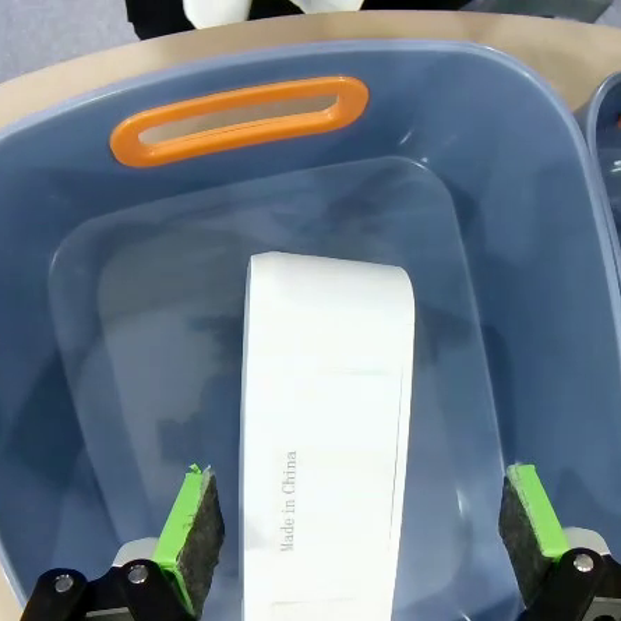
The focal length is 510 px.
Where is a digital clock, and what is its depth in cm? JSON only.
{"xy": [327, 419], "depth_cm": 13.5}
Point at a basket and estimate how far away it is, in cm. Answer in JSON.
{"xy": [20, 307], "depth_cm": 16.0}
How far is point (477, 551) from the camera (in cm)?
23.0
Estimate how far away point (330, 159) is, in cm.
20.3
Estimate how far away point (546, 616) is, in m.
0.078
